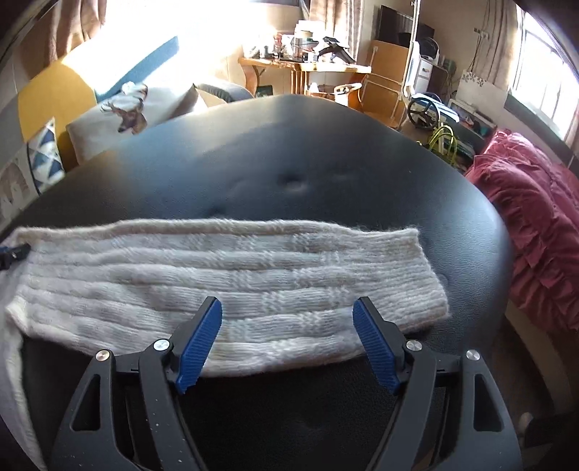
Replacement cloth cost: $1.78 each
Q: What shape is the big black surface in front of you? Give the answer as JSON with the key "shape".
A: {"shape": "round"}
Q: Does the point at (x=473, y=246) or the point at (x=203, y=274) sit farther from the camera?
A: the point at (x=473, y=246)
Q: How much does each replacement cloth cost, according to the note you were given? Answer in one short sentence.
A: Each replacement cloth costs $1.78.
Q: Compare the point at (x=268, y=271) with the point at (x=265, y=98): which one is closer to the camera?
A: the point at (x=268, y=271)
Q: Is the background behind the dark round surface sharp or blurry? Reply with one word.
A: Blurry
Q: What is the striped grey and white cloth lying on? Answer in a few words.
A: On the black tabletop
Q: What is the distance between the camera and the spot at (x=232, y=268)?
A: 15.0 centimetres
